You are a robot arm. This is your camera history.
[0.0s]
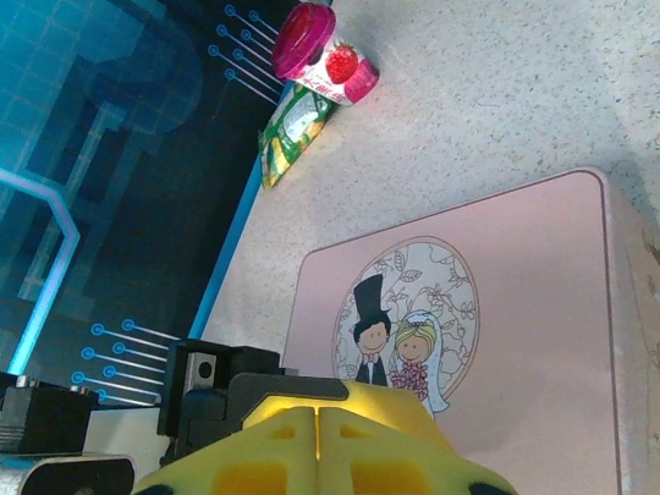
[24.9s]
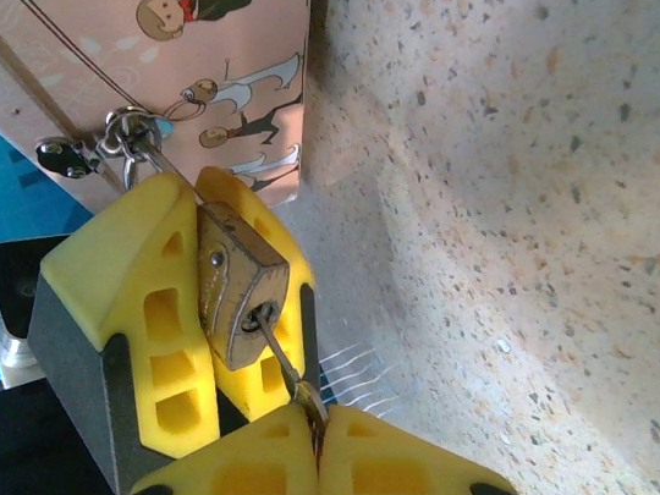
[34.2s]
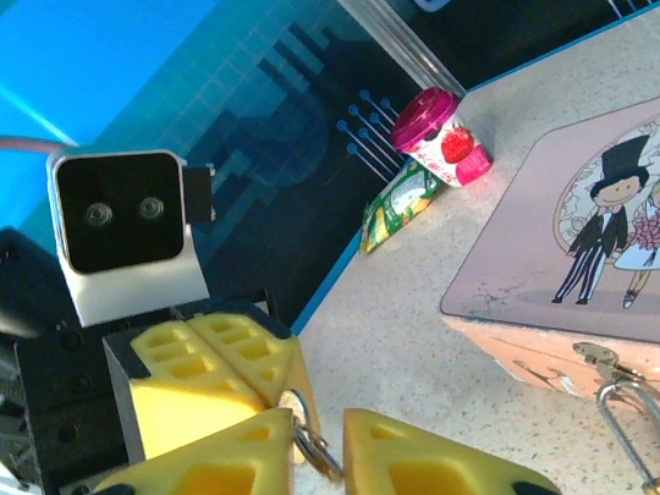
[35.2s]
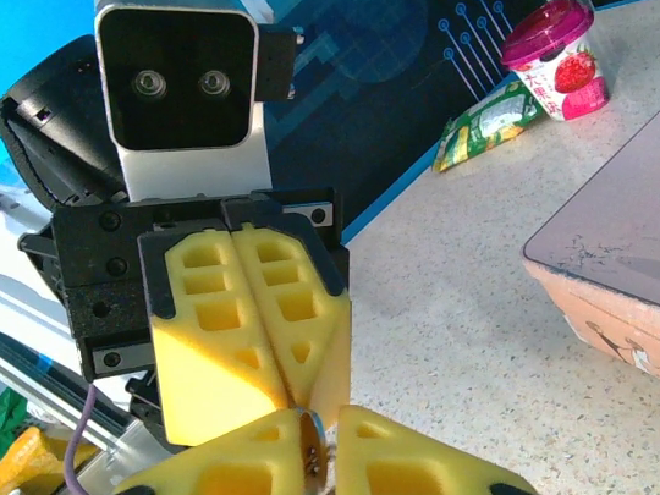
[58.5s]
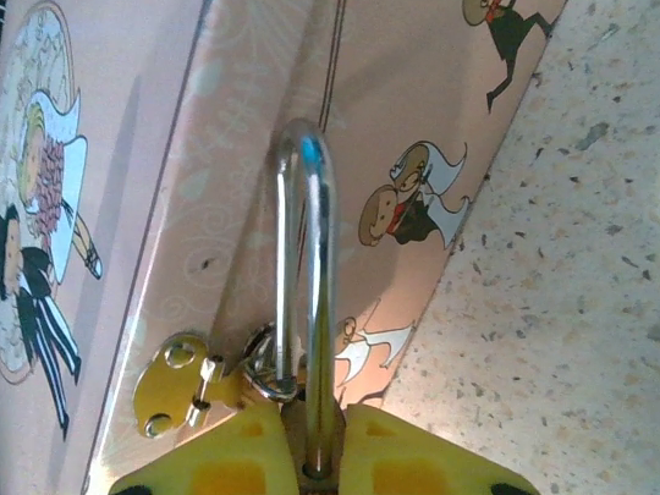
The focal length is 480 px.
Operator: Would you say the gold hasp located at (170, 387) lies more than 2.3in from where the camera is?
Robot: yes
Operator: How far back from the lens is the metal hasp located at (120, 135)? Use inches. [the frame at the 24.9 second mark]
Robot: 5.2
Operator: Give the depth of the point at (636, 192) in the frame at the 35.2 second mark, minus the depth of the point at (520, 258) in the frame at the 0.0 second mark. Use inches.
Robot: 1.5
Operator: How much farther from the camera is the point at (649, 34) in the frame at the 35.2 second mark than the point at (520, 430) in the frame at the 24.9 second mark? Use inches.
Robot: 18.2
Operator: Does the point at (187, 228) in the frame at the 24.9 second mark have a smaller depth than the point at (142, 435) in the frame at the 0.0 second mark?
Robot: yes
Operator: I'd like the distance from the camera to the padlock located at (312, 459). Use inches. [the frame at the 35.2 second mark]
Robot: 3.5
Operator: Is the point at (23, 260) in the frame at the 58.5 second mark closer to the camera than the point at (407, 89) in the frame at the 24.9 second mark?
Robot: no
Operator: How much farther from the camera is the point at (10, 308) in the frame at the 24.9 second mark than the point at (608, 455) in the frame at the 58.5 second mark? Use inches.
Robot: 2.2
